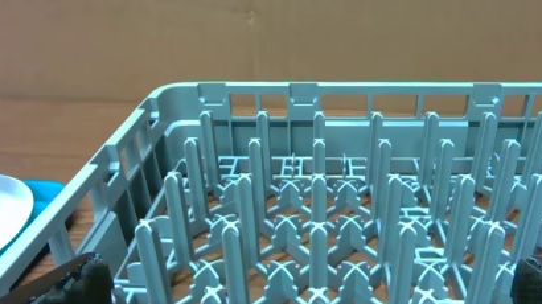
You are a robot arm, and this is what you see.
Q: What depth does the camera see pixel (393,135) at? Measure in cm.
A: 44.1
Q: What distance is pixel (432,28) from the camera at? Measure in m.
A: 0.548
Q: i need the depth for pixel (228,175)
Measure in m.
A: 0.454
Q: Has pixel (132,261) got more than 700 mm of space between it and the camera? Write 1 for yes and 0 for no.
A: 0
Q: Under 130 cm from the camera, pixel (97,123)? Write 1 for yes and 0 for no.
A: 1
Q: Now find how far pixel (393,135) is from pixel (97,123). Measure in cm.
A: 41.1
